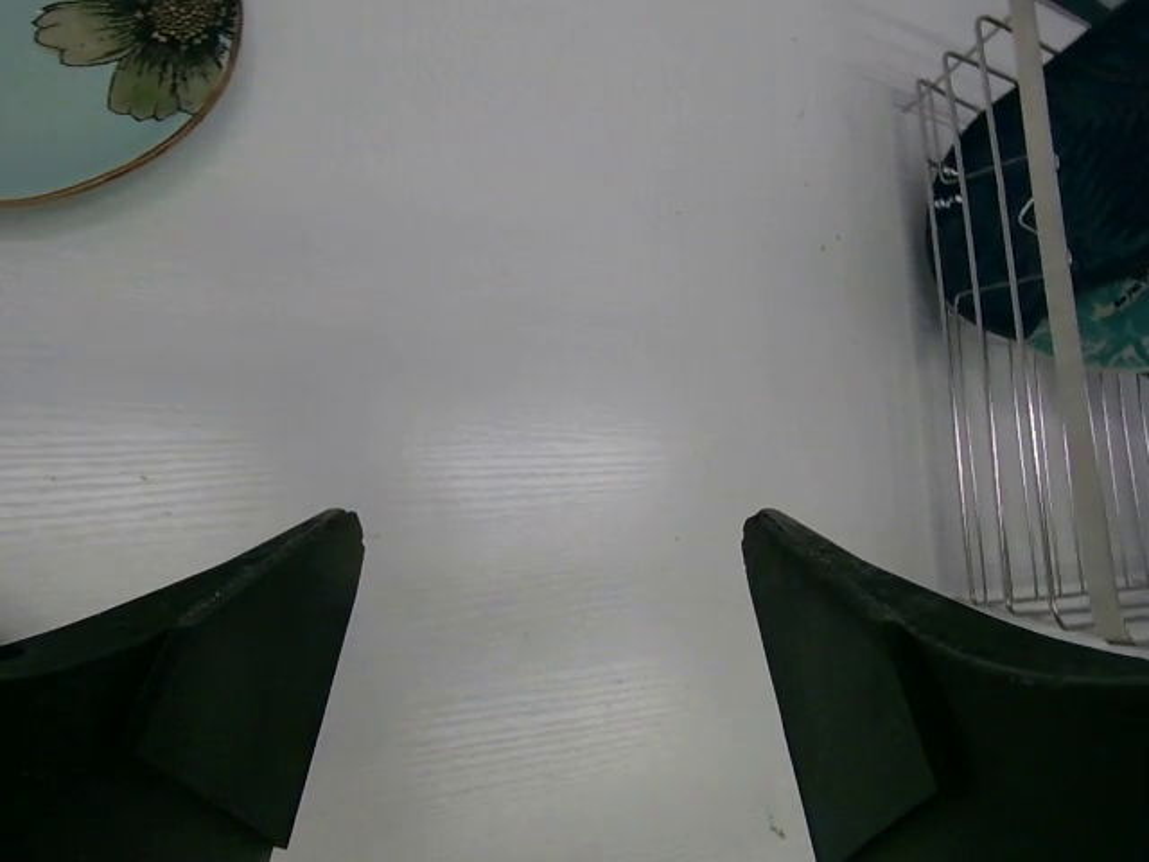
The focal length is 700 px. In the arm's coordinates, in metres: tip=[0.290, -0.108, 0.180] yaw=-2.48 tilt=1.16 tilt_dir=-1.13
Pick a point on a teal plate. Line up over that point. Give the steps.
Teal plate: at (110, 79)
Where the gripper would land: (387, 558)
Gap right in the image ≈ -0.118 m
Gap up in the image ≈ 0.177 m
Image right, in the arm's axes = (cos(yaw), sin(yaw)) = (cos(-2.48), sin(-2.48)) = (-0.789, -0.614)
Image up, in the arm's axes = (-sin(yaw), cos(yaw)) = (0.614, -0.789)
Move = gap right · image right + gap up · image up = -0.118 · (-0.789, -0.614) + 0.177 · (0.614, -0.789) = (0.202, -0.067) m
Target = tip + move = (0.290, -0.108) + (0.202, -0.067) = (0.492, -0.175) m
Length of the move = √(0.202² + (-0.067)²) = 0.213 m
Lined up before moving (within 0.02 m)? 0.213 ≥ 0.02, so no
